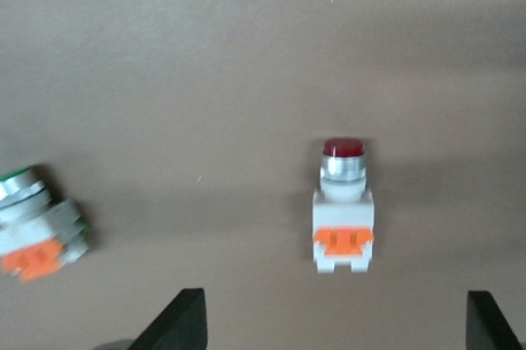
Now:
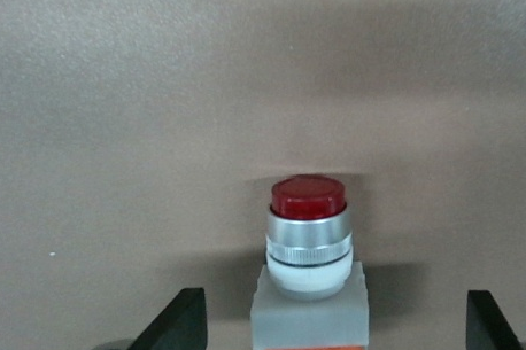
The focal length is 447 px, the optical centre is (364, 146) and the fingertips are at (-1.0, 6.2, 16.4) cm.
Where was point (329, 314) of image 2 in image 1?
[352, 210]
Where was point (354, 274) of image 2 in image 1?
[366, 191]
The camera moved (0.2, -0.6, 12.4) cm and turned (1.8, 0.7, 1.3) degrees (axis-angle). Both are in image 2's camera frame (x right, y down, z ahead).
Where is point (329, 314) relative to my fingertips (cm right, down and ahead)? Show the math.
Same point in image 1: (352, 210)
Lens distortion: small
Corrected for the turn = (352, 210) rotated by (-1.8, -0.7, -1.3) degrees = (348, 225)
Parallax in y = 225 - 314 = -89 px
Pixels from centre = 225 - 146 = 79 px
Depth = (focal length * move down - pixels from centre * move ahead) / parallax = (447 * (-0.6) - 79 * 12.4) / (-89) = (-268.2 - 979.6) / (-89) = -1247.8 / (-89) = 14.0 cm
Right of the camera = (x - centre x) * depth / focal length = (329 - 364) * 14.0 / 447 = -1.1 cm
Down from the camera = (y - centre y) * depth / focal length = (314 - 146) * 14.0 / 447 = 5.3 cm
Offset = (right, down, depth) - fingertips = (-1.1, 5.3, 14.0) - (-1.0, 6.2, 16.4) = (-0.1, -0.9, -2.4) cm
Would the fingertips close on that exact spot? maybe
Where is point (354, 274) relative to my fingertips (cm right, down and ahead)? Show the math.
Same point in image 1: (366, 191)
Lens distortion: small
Corrected for the turn = (366, 191) rotated by (-1.8, -0.7, -1.3) degrees = (362, 205)
Parallax in y = 205 - 274 = -69 px
Pixels from centre = 205 - 146 = 59 px
Depth = (focal length * move down - pixels from centre * move ahead) / parallax = (447 * (-0.6) - 59 * 12.4) / (-69) = (-268.2 - 731.6) / (-69) = -999.8 / (-69) = 14.5 cm
Right of the camera = (x - centre x) * depth / focal length = (354 - 364) * 14.5 / 447 = -0.3 cm
Down from the camera = (y - centre y) * depth / focal length = (274 - 146) * 14.5 / 447 = 4.2 cm
Offset = (right, down, depth) - fingertips = (-0.3, 4.2, 14.5) - (-1.0, 6.2, 16.4) = (0.7, -2.0, -1.9) cm
Would the fingertips close on that exact spot? no
